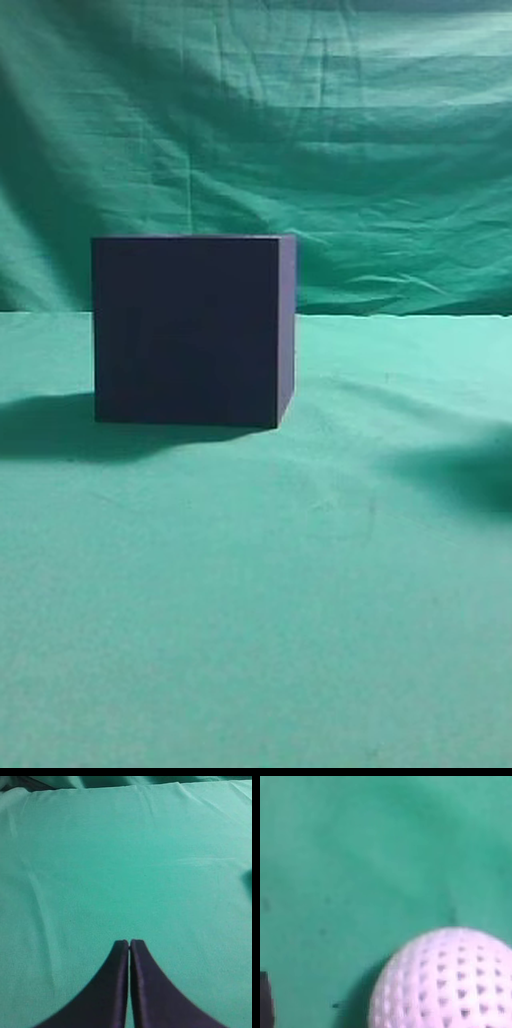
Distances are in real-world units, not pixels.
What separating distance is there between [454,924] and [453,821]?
0.03 meters

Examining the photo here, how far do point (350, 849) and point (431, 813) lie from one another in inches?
0.94

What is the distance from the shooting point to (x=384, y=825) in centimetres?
14.9

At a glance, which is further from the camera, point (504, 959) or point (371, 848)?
point (371, 848)

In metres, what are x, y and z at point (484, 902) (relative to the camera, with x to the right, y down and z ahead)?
(0.026, 0.000, 0.148)

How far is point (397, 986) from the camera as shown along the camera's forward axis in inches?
4.85

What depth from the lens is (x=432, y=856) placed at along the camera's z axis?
0.15 m

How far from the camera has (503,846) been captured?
147mm

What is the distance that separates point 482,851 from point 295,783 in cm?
5.3

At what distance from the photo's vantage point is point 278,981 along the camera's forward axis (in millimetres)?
155

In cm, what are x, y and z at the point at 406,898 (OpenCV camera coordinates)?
(0.5, -0.1, 15.0)

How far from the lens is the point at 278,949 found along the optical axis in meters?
0.15

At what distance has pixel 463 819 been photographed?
0.482 ft

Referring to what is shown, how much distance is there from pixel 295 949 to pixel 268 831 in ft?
0.11

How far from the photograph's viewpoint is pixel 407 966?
12.3 cm

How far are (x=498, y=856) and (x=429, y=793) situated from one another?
25 mm

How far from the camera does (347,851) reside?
150 millimetres

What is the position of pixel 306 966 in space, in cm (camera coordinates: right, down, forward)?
(-2.1, 1.7, 15.4)

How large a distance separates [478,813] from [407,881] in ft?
0.09

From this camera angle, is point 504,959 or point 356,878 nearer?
point 504,959
